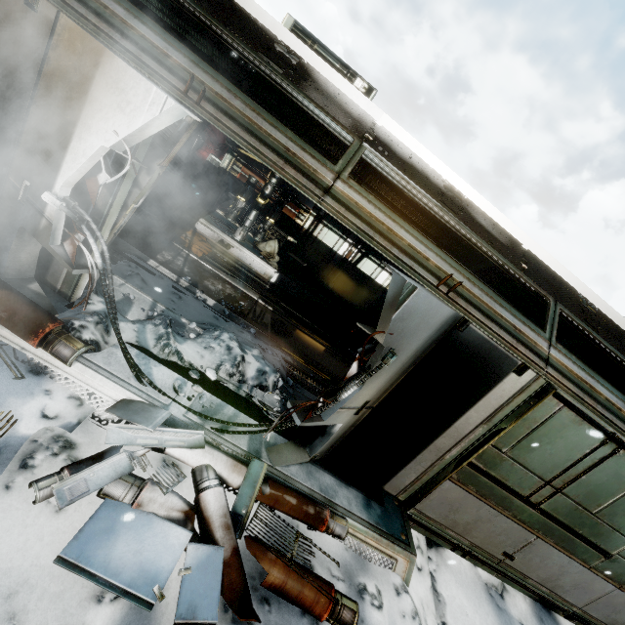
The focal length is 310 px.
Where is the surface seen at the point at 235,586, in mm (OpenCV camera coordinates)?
(-634, 2267, 2586)

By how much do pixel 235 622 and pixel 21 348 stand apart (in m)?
3.23

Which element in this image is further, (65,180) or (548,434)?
(548,434)

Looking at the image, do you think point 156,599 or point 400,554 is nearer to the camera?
point 156,599

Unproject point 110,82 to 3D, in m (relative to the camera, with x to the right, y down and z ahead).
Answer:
(-1.65, -1.89, 2.56)

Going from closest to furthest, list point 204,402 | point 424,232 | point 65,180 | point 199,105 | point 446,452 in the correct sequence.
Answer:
1. point 65,180
2. point 199,105
3. point 204,402
4. point 446,452
5. point 424,232

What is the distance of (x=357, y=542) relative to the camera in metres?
3.95

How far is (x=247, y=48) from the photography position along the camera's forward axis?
3729 millimetres

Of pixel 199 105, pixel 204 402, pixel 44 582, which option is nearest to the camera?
pixel 44 582

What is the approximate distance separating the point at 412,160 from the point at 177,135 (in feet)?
12.7

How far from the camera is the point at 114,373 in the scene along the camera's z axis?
11.3 ft

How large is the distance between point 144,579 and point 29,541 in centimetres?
91

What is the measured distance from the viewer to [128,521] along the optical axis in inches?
101

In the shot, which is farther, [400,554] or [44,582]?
[400,554]

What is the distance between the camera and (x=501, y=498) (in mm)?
4426

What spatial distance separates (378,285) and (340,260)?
1.82 meters

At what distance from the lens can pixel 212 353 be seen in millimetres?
4598

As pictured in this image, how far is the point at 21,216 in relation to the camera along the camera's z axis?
10.3 feet

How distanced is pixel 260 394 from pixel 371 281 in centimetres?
830

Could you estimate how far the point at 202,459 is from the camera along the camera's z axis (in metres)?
3.31

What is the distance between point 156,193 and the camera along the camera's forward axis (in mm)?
9461

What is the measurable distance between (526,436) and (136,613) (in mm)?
4483

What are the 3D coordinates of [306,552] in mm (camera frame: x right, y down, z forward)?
(-65, 2441, 3182)
